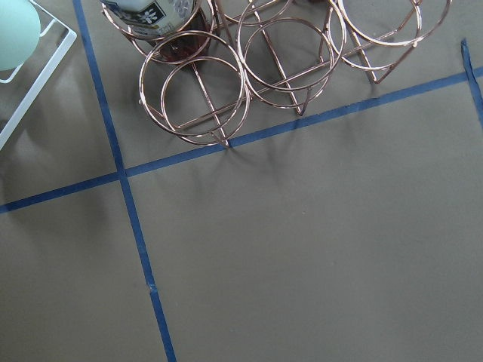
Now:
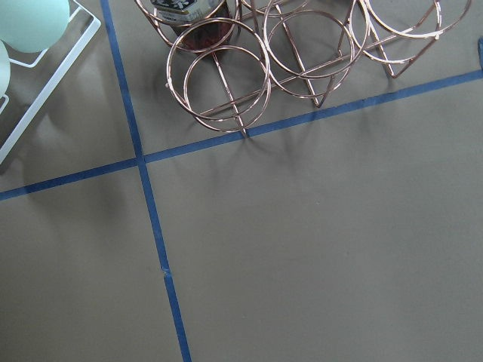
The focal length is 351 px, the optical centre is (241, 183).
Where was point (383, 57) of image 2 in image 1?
[365, 63]
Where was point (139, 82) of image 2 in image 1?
[118, 94]
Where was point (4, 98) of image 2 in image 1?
out of view
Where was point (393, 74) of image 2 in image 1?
[376, 79]
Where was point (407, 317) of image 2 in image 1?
[397, 325]
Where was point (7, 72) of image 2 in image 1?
out of view
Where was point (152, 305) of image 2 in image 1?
[139, 321]
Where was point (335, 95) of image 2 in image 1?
[317, 102]
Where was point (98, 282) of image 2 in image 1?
[83, 299]
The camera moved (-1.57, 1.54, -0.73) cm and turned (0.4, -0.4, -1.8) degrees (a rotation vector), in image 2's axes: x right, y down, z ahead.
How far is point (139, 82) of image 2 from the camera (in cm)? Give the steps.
In image 1: (118, 94)
Lens distortion: small
Without the rotation = (118, 94) rotated by (-0.4, 0.4, 1.8) degrees = (124, 93)
Shift in x = 124 - 139 = -15 px
Pixels from centre = 124 - 241 = -117 px
Depth = (focal length * move right - pixels from centre * move ahead) / shift = (351 * (-1.57) - (-117) * (-0.73)) / (-15) = (-551.07 - 85.41) / (-15) = -636.48 / (-15) = 42.4 cm
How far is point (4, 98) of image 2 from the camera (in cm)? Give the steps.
In image 1: out of view, so can't triangulate
Depth by eye ≈ 42.5 cm
